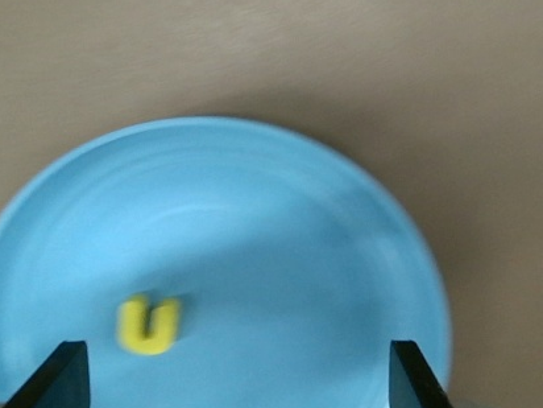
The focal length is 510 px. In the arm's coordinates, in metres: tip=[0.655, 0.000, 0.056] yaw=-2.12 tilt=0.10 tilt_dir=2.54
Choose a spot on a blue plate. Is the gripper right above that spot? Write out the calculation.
Blue plate: pixel (297, 268)
Spot straight below the gripper: (249, 280)
Offset right in the image: about 0.021 m
Offset up in the image: about 0.004 m
Image right, in the arm's axes = (cos(yaw), sin(yaw)) = (cos(-2.12), sin(-2.12)) = (-0.522, -0.853)
Image up, in the arm's axes = (-sin(yaw), cos(yaw)) = (0.853, -0.522)
Move = offset right * image right + offset up * image up = 0.021 * (-0.522, -0.853) + 0.004 * (0.853, -0.522) = (-0.008, -0.020) m
Goal = tip + move = (0.655, 0.000) + (-0.008, -0.020) = (0.647, -0.020) m
Length of the move = sqrt((-0.008)^2 + (-0.020)^2) = 0.022 m
Lined up (within 0.02 m)? 0.022 >= 0.02, so no
